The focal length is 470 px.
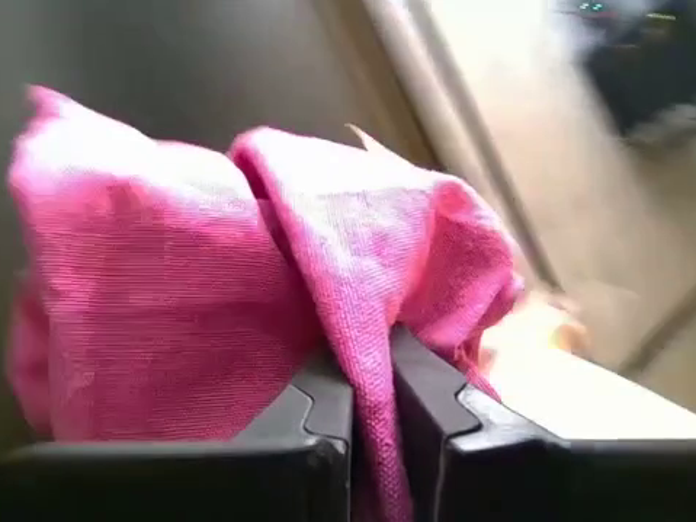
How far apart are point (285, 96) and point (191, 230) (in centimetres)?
24.4

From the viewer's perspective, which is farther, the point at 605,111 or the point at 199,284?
the point at 605,111

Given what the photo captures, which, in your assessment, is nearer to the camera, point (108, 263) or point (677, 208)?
point (108, 263)

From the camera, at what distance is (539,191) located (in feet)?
6.420

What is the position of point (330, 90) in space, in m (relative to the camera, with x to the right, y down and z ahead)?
(-0.013, -0.123, 0.342)

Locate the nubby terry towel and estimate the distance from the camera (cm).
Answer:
[170, 306], 10.2 cm

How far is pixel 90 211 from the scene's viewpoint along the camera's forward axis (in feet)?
0.326

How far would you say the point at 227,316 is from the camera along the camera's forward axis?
0.346 ft

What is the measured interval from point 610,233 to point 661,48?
83.8 cm

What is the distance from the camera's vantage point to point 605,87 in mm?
2428

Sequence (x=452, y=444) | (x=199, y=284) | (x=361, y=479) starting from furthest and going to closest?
(x=199, y=284) → (x=361, y=479) → (x=452, y=444)

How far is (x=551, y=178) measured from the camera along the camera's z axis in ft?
6.644

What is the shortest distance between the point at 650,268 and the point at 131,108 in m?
2.600

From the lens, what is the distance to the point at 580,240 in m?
2.046

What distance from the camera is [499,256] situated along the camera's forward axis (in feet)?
0.378

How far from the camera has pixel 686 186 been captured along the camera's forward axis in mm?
2722

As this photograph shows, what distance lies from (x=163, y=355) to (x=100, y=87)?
0.701 feet

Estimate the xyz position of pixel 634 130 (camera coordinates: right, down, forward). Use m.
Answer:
(1.426, -0.654, 2.433)
